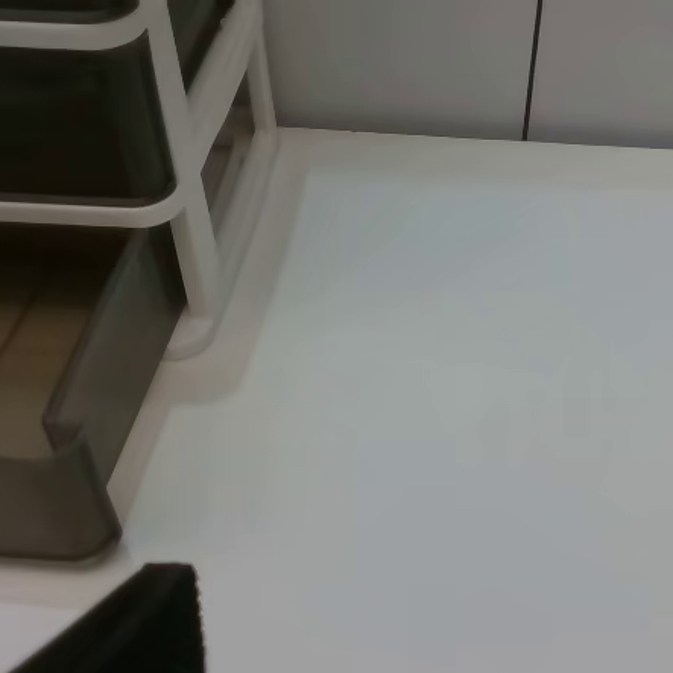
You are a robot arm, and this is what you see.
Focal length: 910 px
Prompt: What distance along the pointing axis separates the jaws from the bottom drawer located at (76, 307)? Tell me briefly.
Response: Still 35.3 centimetres.

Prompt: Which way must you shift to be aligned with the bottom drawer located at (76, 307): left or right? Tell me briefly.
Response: From what I can see, left.

